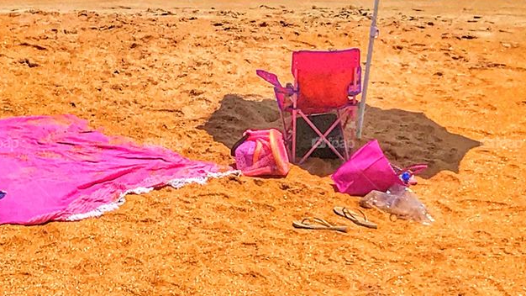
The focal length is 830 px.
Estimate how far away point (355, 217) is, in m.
5.113
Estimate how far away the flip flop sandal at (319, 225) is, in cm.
500.4
